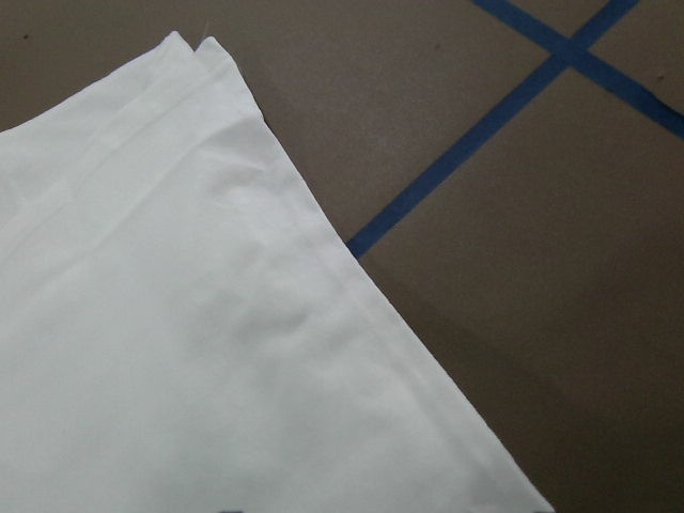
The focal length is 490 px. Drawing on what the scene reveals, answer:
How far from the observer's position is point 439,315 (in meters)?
0.207

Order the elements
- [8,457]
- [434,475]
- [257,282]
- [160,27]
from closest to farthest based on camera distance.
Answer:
[434,475] → [257,282] → [8,457] → [160,27]

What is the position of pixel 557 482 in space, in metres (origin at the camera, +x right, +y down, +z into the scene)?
(0.076, 0.081, 0.176)

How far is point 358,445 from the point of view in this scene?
19.3 cm

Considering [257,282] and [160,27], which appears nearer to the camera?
[257,282]

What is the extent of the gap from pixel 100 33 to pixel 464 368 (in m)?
0.332

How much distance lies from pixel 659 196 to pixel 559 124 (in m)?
0.050

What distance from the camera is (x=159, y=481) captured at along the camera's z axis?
0.712ft

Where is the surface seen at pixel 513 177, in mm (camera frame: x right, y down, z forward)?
(74, -34, 215)

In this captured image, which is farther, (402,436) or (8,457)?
(8,457)

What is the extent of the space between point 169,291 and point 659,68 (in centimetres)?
24.4

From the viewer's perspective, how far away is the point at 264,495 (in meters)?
0.200

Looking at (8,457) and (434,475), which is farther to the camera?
(8,457)

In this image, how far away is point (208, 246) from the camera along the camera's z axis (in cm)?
24.6

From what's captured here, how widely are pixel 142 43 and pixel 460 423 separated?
30.5 centimetres

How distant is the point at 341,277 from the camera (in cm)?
22.2

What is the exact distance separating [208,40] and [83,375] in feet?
0.662

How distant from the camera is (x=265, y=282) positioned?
226 mm

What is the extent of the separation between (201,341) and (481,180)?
5.79 inches

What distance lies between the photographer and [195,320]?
0.768ft

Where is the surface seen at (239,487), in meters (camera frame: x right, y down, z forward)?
(-0.043, 0.096, 0.204)

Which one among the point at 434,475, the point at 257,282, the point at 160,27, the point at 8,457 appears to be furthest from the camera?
the point at 160,27

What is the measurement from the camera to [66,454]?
0.240 meters
